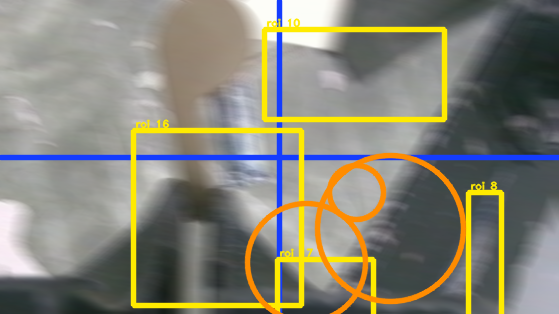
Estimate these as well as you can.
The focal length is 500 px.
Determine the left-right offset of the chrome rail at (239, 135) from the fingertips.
Right 1.0 cm

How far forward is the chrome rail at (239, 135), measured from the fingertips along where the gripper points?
1.1 cm

